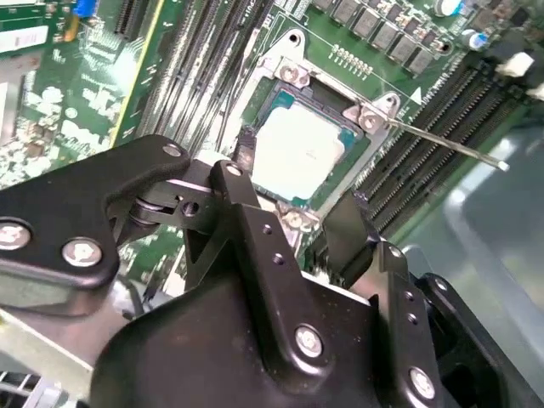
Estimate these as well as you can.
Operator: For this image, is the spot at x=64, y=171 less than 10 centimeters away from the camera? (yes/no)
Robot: Yes
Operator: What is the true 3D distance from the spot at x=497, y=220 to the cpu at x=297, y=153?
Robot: Roughly 10.2 centimeters
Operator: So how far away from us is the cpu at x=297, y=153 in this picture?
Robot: Roughly 16.8 centimeters
